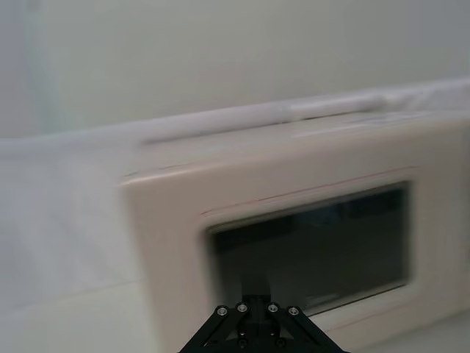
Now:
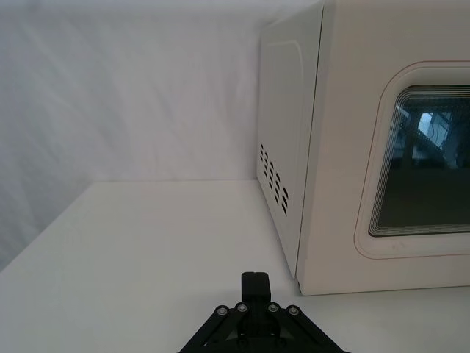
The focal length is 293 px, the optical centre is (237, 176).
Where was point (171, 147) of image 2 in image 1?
[76, 261]
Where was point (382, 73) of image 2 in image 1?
[175, 227]
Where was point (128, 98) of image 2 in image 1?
[22, 225]
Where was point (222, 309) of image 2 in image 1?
on the gripper
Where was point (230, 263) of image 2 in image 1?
out of view
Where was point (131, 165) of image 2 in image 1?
[36, 288]
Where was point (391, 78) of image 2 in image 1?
[183, 228]
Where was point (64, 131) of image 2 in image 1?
out of view
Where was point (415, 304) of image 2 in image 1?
out of view
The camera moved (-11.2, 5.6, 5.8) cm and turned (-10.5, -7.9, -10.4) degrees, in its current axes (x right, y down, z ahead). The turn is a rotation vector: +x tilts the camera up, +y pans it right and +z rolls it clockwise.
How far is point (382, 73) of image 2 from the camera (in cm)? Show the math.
In image 1: (175, 227)
Lens distortion: small
Corrected for the turn = (175, 227) rotated by (10.5, 7.9, 10.4) degrees = (214, 165)
Shift in x = 214 - 382 = -168 px
Pixels from centre = 214 - 237 = -23 px
Depth = (focal length × move right - pixels from centre × move ahead) / shift = (293 × (-11.2) - (-23) × 5.8) / (-168) = (-3281.6 - (-133.4)) / (-168) = -3148.2 / (-168) = 18.7 cm
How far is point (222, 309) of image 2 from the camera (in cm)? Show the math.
In image 1: it moves with the camera, so can't triangulate
Depth by eye ≈ 14.3 cm
